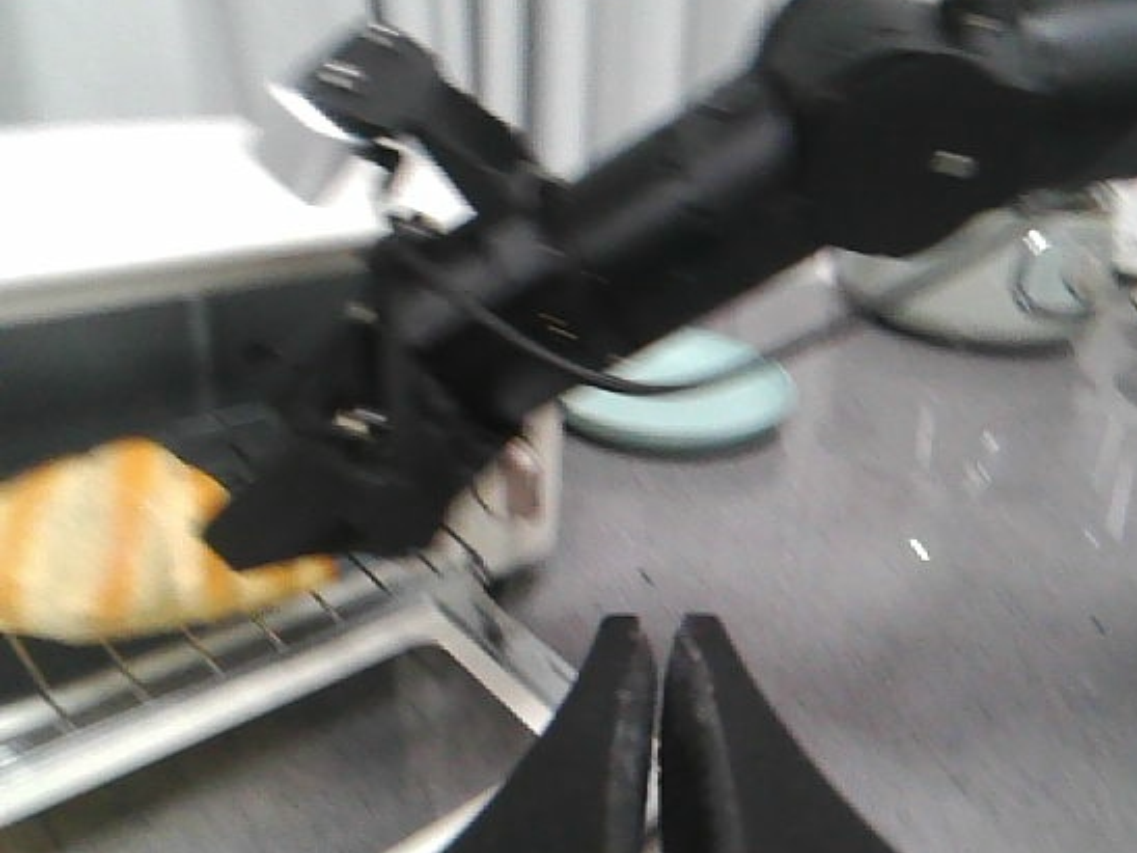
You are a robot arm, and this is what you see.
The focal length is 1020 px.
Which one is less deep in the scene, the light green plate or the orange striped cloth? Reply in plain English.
When the light green plate and the orange striped cloth are compared by distance to the camera, the closer is the orange striped cloth.
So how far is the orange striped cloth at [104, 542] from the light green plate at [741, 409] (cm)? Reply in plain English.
The distance from the orange striped cloth at [104, 542] to the light green plate at [741, 409] is 47.9 cm.
